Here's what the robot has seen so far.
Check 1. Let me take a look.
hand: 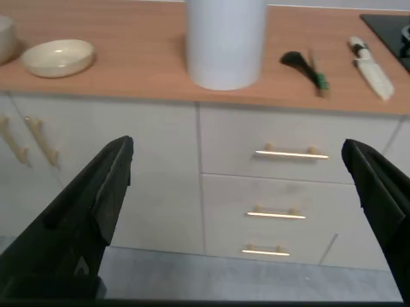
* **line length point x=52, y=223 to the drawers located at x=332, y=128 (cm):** 56.6
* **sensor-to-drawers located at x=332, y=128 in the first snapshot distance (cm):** 55.6
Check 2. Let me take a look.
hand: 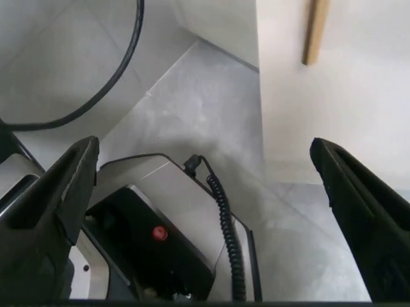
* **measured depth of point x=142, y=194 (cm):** 70.5
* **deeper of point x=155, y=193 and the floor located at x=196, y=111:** floor located at x=196, y=111
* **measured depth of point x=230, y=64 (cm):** 92.5
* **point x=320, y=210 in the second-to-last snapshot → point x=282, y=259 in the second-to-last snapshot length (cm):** 33.2
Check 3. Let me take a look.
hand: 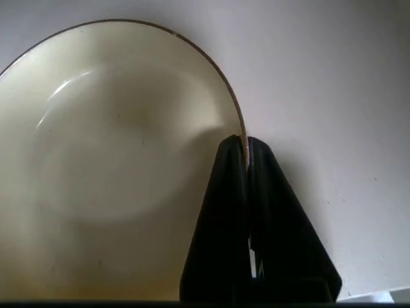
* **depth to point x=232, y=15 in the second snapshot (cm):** 60.9
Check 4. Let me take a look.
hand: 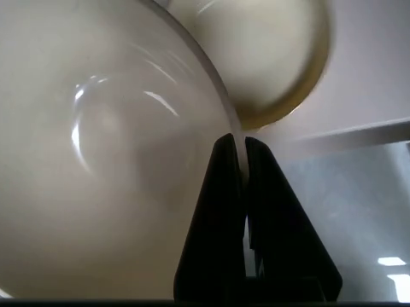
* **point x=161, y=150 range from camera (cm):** 17.1
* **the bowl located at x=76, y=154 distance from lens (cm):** 18.2
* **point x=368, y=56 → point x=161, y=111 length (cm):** 18.2
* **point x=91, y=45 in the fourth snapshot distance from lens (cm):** 15.5
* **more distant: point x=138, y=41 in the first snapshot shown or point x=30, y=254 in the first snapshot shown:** point x=138, y=41 in the first snapshot shown
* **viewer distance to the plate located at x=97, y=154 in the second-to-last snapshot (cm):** 17.3
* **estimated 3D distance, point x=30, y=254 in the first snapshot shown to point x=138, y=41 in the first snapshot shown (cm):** 71.7
